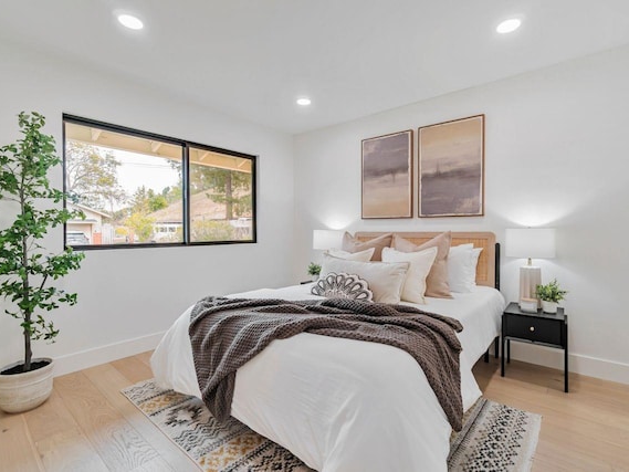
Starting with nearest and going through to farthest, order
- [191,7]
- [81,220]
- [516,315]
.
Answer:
1. [191,7]
2. [516,315]
3. [81,220]

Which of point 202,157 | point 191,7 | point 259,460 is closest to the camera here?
point 259,460

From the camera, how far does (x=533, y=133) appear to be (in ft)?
9.02

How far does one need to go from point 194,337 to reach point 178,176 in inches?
85.0

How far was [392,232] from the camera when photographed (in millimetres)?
3655

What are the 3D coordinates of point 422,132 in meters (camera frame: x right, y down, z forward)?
(1.17, -1.11, 3.39)

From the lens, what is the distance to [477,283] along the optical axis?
9.86 ft

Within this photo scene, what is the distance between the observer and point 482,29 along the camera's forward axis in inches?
85.5

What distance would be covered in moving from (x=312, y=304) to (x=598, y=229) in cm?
236

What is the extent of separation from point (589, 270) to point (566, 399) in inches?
41.2

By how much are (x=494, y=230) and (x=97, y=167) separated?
3.76m

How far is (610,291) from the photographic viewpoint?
95.5 inches

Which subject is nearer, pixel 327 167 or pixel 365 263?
pixel 365 263

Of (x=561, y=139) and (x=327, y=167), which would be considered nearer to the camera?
(x=561, y=139)

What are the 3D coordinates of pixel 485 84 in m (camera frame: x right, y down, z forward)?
(1.64, -1.44, 2.98)

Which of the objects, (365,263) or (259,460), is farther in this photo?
(365,263)

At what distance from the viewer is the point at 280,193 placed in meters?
4.59

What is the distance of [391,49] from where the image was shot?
2.44m

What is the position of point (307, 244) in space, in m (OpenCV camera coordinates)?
(-0.08, 0.13, 4.60)

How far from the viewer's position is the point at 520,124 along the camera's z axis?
2.82 m

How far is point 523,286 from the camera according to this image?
103 inches

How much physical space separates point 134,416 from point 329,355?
152 cm

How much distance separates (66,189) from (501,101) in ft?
12.9
